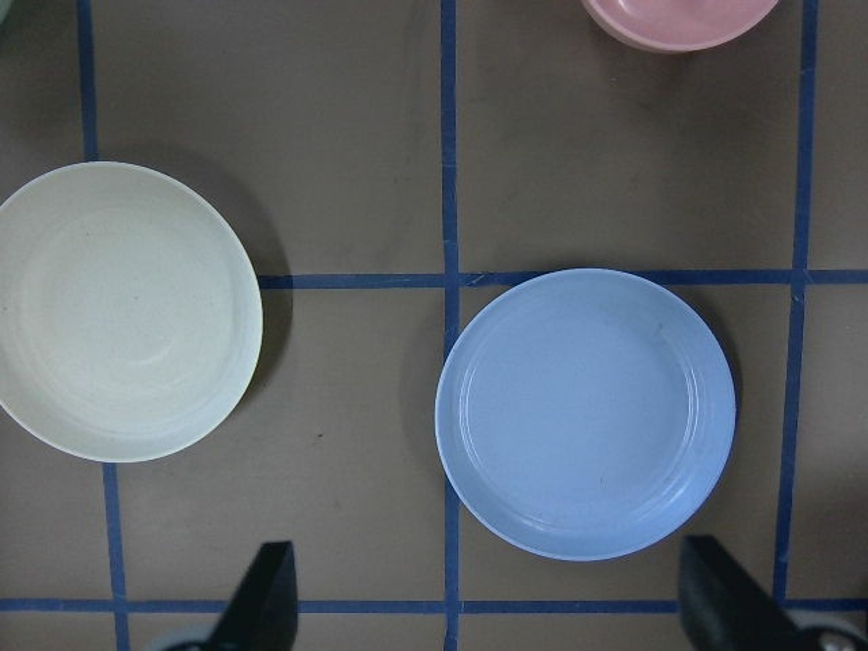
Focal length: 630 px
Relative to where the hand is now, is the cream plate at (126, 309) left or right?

left

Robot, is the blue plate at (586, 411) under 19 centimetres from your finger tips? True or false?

false

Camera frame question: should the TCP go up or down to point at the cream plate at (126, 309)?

up

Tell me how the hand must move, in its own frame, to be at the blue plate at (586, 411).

9.3 centimetres right, 2.9 centimetres down, 28.3 centimetres forward

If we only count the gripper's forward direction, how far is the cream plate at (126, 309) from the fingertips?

28.5 centimetres

